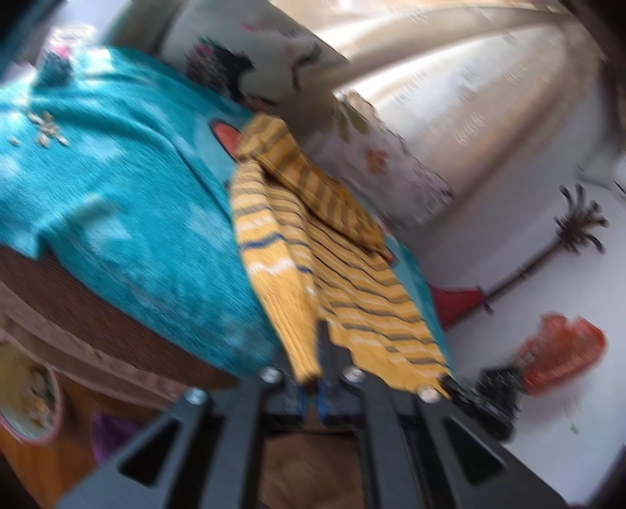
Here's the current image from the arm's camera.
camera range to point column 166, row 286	15.5 cm.
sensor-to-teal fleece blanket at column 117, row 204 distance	14.6 cm.
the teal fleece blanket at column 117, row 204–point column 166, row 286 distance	8.5 cm.
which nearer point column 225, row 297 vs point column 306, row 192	Point column 225, row 297.
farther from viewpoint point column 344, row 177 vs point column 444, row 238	Point column 444, row 238.
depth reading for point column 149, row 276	14.8 cm.
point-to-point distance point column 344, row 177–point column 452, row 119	40.3 cm.
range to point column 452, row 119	54.1 cm.
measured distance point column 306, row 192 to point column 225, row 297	27.2 cm.
